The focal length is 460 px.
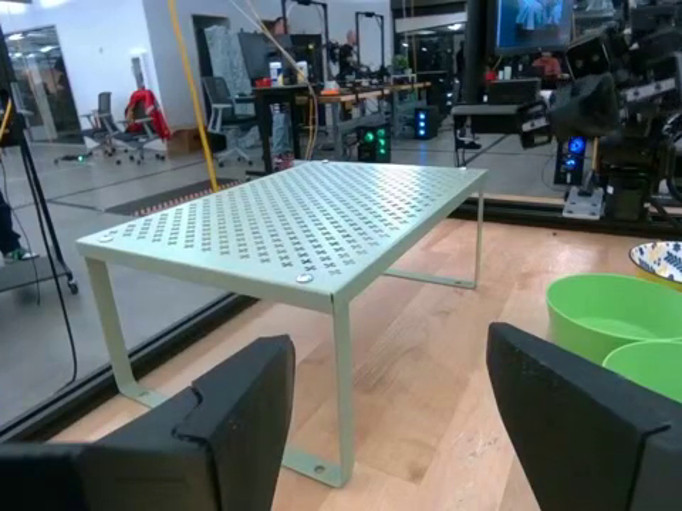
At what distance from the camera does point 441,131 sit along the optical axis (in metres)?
5.26

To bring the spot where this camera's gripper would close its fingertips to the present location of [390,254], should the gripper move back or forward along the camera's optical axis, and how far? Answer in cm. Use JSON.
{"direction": "forward", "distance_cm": 17.7}

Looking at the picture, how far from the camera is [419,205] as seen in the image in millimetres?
378

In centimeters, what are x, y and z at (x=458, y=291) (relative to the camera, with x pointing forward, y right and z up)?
(53.0, 13.5, -4.2)

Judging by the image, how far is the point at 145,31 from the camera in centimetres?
496.9

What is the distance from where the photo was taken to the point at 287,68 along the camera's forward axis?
4333mm

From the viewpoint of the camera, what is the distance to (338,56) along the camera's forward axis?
4.38 m

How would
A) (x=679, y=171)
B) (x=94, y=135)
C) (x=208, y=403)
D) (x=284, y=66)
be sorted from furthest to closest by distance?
(x=94, y=135), (x=284, y=66), (x=679, y=171), (x=208, y=403)

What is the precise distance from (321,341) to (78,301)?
2.60 meters

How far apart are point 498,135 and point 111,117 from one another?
5.00m

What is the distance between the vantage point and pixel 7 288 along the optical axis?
2.49m

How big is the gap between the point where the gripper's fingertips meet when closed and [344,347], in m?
0.15

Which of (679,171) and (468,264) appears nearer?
(468,264)

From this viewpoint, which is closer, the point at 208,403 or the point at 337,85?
the point at 208,403

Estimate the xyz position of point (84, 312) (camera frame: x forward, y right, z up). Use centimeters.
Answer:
(245.7, -137.4, -30.9)

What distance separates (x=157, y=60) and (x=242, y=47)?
1359 millimetres

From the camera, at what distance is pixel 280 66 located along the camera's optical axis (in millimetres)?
4310

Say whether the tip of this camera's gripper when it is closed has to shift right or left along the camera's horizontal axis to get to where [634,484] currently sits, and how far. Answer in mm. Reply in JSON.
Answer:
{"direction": "right", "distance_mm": 28}

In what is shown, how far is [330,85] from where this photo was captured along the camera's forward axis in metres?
4.39

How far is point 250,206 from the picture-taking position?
1.314 ft

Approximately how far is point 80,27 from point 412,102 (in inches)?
138.84

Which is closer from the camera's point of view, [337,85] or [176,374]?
[176,374]

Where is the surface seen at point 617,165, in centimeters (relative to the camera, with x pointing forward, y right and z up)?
(64.8, 39.3, 12.8)

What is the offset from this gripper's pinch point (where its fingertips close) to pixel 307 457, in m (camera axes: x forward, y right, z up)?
(0.199, -0.034, -0.117)

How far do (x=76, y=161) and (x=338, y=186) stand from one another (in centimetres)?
557.0

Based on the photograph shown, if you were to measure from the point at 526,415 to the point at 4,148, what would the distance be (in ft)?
9.24

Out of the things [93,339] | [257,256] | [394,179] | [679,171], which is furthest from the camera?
[93,339]
